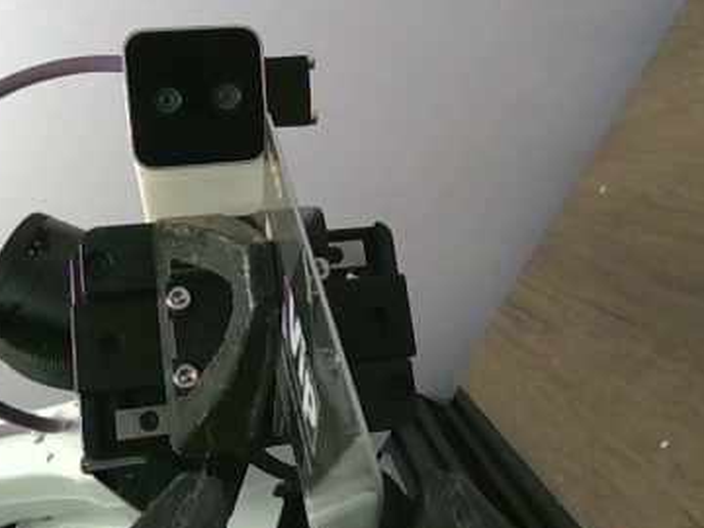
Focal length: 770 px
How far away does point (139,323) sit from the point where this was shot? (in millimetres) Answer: 224 mm.
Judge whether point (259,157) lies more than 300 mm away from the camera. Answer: no
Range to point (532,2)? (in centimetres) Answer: Point (532,2) sits about 71.0 cm away.
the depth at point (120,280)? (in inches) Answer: Point (120,280) sits about 8.5 in away.
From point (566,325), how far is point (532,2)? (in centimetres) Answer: Best guess: 31.6 cm.
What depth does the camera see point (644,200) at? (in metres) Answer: I'd say 0.569 m.
